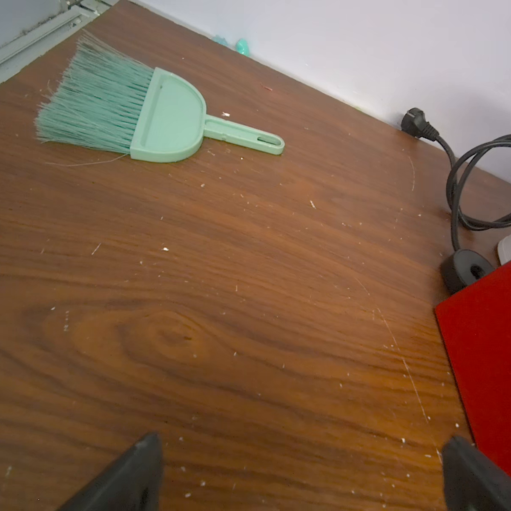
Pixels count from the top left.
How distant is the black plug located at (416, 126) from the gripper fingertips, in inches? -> 17.5
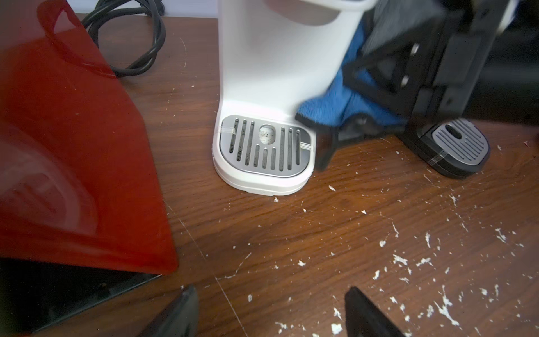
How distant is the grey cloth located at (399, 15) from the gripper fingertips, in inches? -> 8.2
